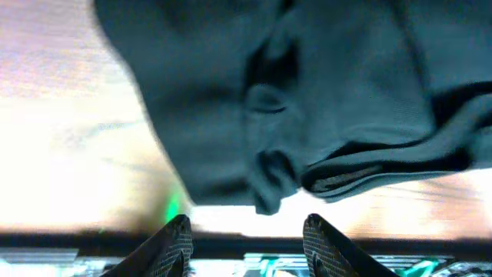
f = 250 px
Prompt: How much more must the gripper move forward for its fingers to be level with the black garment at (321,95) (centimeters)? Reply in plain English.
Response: Looking down the gripper's axis, the fingertips are behind the black garment at (321,95) by 8.1 centimeters.

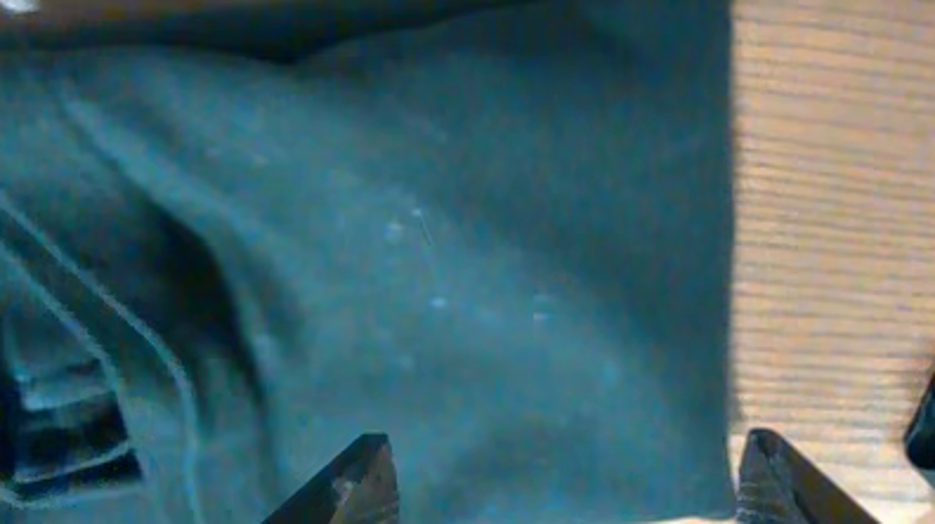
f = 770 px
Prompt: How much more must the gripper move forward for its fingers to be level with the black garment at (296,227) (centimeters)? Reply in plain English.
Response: Looking down the gripper's axis, the fingertips are behind the black garment at (296,227) by 9.7 centimeters.

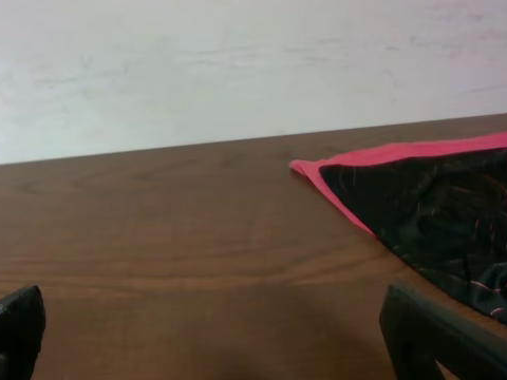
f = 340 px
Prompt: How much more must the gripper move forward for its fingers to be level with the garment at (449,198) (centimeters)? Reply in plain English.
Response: Looking down the gripper's axis, the fingertips are behind the garment at (449,198) by 27.6 centimeters.

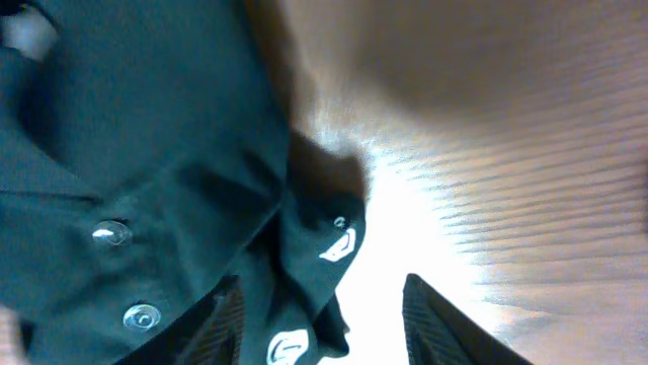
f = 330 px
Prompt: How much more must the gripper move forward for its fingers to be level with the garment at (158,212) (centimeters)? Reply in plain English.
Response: Looking down the gripper's axis, the fingertips are behind the garment at (158,212) by 4.3 centimeters.

